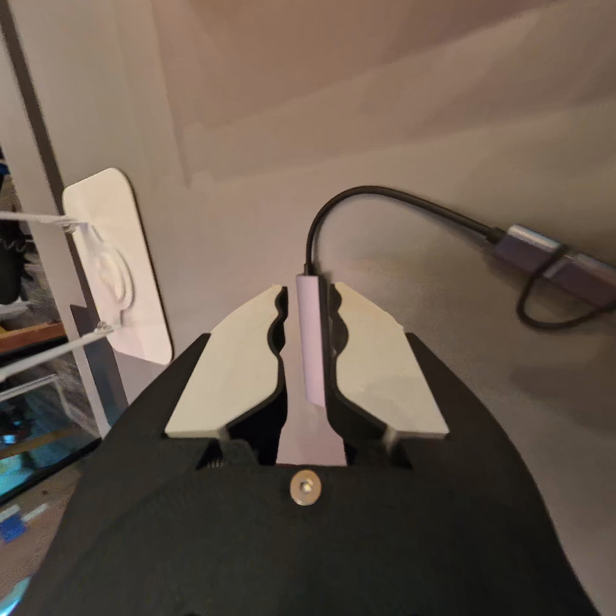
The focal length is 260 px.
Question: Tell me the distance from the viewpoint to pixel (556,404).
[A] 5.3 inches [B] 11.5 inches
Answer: A

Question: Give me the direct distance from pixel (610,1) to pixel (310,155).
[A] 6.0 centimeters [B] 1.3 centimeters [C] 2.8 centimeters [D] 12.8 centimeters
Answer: D

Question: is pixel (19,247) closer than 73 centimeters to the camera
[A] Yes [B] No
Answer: B

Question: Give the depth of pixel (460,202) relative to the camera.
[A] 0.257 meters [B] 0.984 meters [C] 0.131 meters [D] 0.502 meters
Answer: C

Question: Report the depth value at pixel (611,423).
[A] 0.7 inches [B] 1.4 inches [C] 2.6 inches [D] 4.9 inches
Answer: D

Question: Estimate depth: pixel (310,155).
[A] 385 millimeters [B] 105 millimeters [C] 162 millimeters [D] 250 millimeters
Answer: C

